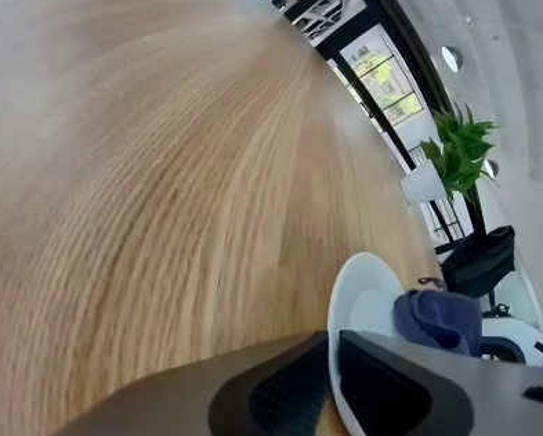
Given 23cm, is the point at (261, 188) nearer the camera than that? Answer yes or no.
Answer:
Yes
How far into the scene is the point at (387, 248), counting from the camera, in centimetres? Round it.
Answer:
22
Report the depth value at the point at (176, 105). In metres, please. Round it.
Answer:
0.11
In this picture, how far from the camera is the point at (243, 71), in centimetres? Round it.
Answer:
16
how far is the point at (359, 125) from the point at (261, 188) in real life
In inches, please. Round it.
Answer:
14
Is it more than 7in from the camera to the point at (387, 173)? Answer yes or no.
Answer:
Yes
